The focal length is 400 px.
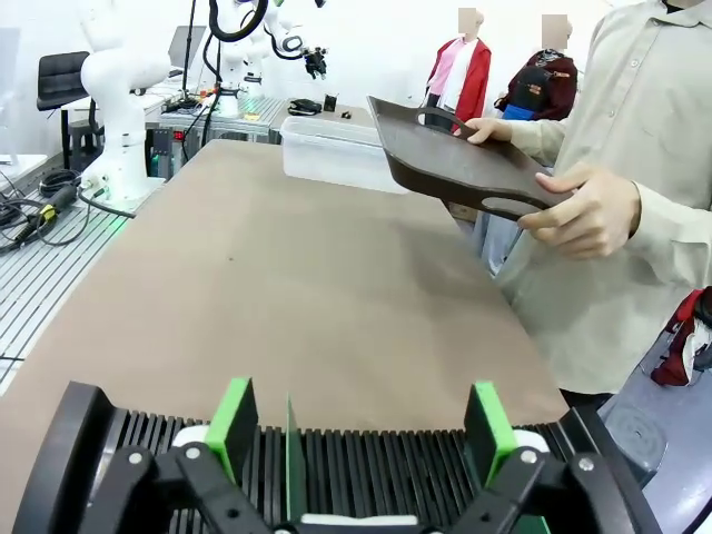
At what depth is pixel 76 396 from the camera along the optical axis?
23.9 cm

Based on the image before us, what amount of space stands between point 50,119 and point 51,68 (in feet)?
2.292

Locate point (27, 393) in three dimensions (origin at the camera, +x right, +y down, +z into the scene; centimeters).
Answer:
(-30.6, 10.5, 26.8)

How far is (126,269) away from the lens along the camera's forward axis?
46.0 cm

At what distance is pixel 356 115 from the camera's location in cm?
245.9

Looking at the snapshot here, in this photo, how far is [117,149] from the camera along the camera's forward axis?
0.817 m

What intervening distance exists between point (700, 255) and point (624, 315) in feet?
0.544

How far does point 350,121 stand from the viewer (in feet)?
7.314

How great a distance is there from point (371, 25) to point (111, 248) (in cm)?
308.8

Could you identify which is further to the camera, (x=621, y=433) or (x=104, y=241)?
(x=621, y=433)

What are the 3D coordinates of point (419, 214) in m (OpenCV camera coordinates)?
(0.132, -0.136, 0.803)

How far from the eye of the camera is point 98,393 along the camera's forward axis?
252mm

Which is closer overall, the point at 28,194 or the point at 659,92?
the point at 659,92

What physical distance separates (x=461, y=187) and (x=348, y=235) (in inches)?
12.66

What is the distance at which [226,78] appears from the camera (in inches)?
68.43

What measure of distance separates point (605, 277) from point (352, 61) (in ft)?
10.163

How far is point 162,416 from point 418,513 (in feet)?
0.687

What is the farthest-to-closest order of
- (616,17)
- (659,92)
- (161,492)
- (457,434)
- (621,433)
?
(621,433), (616,17), (659,92), (457,434), (161,492)

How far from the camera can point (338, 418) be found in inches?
13.46

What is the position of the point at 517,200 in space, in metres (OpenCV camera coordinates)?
(0.160, -0.079, 0.367)

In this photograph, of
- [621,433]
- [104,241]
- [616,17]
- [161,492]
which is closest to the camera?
[161,492]

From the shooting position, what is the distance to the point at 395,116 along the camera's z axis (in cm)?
64.8
